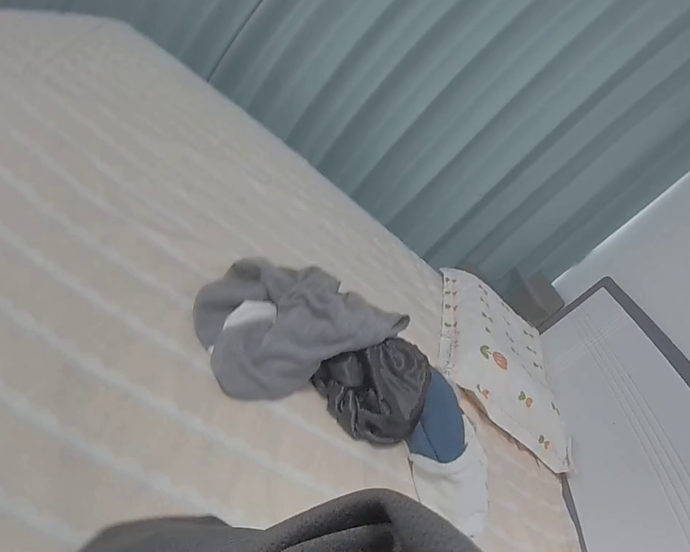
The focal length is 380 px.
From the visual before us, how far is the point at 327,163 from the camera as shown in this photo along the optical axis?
5.298ft

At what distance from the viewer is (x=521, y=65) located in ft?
4.287

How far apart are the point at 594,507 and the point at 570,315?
0.765 m

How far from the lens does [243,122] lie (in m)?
1.198

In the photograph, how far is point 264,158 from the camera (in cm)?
106.4

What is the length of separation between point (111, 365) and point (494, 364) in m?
0.727

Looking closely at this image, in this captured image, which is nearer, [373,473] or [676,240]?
[373,473]

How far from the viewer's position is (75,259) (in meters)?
0.421

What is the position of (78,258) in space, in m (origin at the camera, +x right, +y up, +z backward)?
(-0.320, 0.035, -0.424)

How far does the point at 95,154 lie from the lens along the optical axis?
0.590m

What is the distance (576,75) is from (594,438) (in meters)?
1.335

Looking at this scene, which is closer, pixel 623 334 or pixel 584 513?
pixel 584 513

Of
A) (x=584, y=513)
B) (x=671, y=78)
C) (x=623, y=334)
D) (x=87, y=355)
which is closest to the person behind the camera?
(x=87, y=355)

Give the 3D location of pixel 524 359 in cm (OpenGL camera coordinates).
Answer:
(50.9, -22.5, -97.8)

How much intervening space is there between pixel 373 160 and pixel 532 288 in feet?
2.829

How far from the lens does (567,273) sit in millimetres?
1523

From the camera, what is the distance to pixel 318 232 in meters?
0.914

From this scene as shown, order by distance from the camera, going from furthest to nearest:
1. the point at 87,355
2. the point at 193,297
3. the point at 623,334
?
1. the point at 623,334
2. the point at 193,297
3. the point at 87,355

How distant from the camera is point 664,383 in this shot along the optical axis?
69.7 cm

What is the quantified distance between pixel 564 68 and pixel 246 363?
1556mm

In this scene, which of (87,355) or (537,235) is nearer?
(87,355)

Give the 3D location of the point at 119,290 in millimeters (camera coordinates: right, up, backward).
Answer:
(-268, -7, -430)

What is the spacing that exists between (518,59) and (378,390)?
4.645ft
